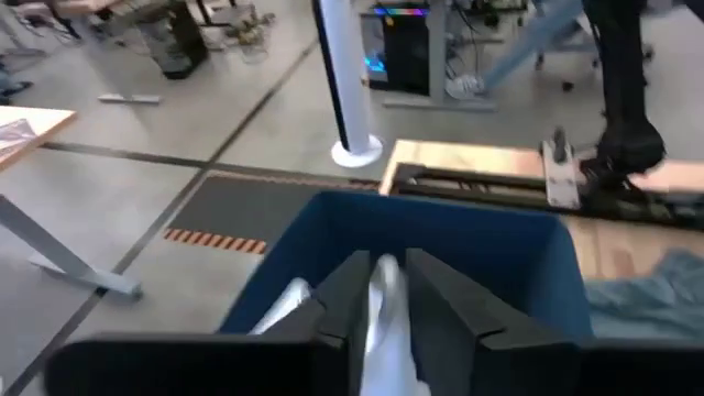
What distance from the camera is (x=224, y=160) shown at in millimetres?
2258

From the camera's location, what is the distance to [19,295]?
172.1cm

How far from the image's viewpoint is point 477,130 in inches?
81.67

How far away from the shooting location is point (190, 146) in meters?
2.419

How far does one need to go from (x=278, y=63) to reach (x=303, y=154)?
1.419 meters

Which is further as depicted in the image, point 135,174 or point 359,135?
point 135,174

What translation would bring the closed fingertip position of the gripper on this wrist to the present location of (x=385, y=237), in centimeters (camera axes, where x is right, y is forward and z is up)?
(2.8, 32.5, -2.5)

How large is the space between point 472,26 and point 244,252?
2.442 m

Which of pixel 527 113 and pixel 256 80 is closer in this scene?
pixel 527 113

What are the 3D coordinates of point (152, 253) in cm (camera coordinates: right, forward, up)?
(-101.9, 178.5, -26.5)

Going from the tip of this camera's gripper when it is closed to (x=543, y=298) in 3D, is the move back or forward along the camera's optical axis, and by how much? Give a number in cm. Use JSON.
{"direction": "forward", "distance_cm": 23.9}

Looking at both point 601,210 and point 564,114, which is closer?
point 601,210

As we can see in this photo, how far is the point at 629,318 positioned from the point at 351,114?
1.542 metres

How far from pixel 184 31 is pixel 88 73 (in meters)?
1.279

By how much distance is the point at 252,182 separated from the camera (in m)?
2.055

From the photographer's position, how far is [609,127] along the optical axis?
559 millimetres

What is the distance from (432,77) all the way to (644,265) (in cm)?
182.6

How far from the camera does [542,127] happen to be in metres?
2.012

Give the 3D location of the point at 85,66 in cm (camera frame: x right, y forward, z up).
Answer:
(-279.9, 366.2, 139.9)

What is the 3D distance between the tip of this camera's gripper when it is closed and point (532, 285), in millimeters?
334

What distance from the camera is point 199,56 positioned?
11.014 feet

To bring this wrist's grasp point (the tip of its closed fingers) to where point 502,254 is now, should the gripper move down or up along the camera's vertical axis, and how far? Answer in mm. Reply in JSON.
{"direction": "down", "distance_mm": 39}

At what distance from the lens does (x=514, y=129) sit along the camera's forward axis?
203.4 centimetres

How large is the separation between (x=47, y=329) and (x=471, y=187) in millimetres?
1904

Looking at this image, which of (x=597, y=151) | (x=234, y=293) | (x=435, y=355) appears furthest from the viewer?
(x=234, y=293)

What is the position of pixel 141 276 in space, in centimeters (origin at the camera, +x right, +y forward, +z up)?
(-102.0, 169.3, -36.2)

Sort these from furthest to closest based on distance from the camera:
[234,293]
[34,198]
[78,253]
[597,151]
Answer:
1. [34,198]
2. [78,253]
3. [234,293]
4. [597,151]
